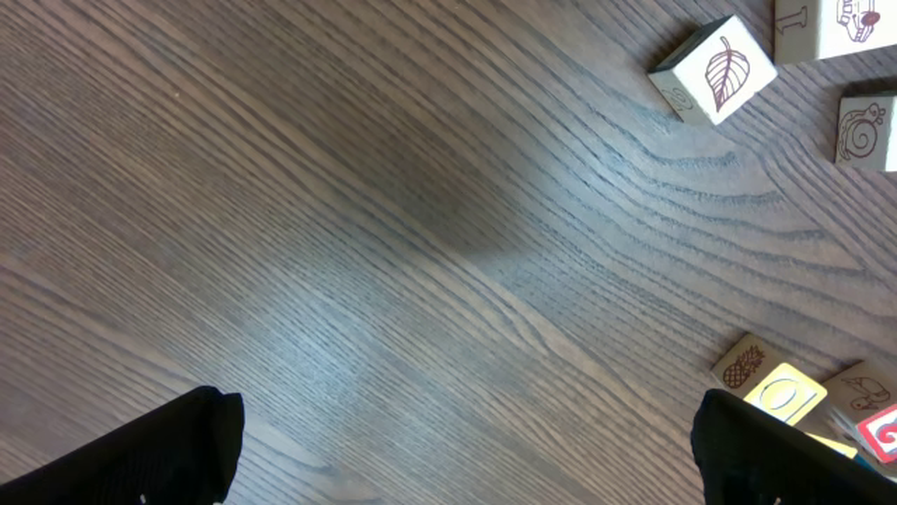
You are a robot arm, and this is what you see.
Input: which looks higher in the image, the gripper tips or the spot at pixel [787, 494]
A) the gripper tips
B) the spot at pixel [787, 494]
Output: A
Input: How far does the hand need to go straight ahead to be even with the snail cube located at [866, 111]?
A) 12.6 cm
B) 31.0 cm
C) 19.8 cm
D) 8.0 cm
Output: A
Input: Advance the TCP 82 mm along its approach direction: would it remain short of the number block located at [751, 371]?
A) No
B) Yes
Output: B
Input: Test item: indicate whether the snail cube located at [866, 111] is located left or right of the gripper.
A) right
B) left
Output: A
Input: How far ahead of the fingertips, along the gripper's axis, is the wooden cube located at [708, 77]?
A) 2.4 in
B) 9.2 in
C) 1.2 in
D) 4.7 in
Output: D
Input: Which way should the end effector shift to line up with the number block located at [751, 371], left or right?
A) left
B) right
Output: B
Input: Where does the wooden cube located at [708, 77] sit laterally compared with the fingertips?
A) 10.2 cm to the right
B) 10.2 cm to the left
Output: A
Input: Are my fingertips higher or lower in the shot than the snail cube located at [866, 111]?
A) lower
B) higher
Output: A
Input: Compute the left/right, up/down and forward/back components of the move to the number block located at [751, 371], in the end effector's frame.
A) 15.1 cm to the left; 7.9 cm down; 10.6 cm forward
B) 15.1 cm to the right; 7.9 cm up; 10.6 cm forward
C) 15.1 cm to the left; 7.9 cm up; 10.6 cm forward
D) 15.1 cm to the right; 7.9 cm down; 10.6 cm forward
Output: D
